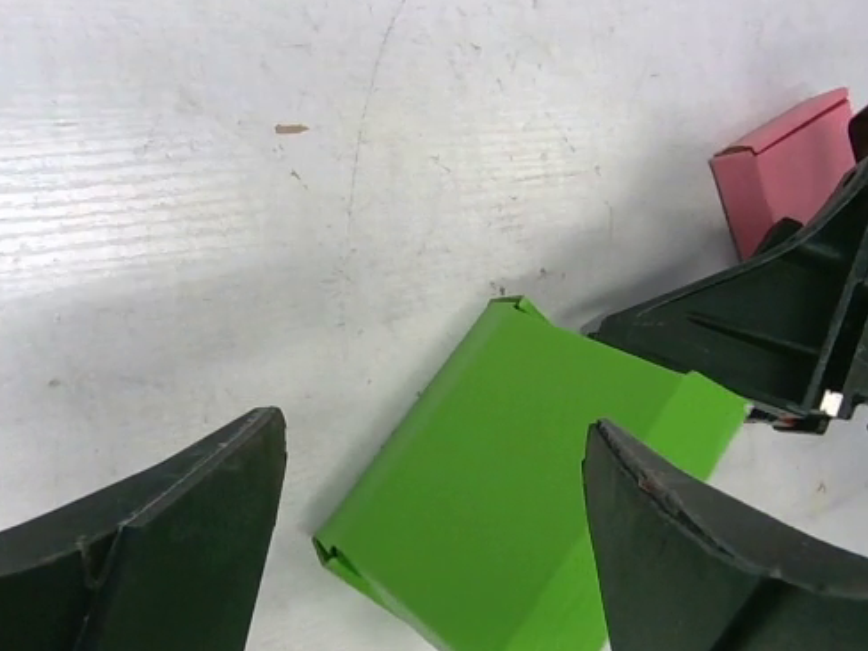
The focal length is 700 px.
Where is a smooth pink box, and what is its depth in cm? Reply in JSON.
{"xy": [781, 173], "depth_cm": 35.3}
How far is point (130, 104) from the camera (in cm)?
23.9
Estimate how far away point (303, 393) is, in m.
0.275
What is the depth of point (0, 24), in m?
0.220
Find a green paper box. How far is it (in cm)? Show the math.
Position in the image: (461, 532)
Opposite edges: (428, 640), (609, 348)
Apparent span = √((609 - 428)² + (640 - 348)²) = 344 px
Actual span ≈ 11.9 cm
Distance = focal length · actual span / apparent span = 700 · 11.9 / 344 = 24.2 cm
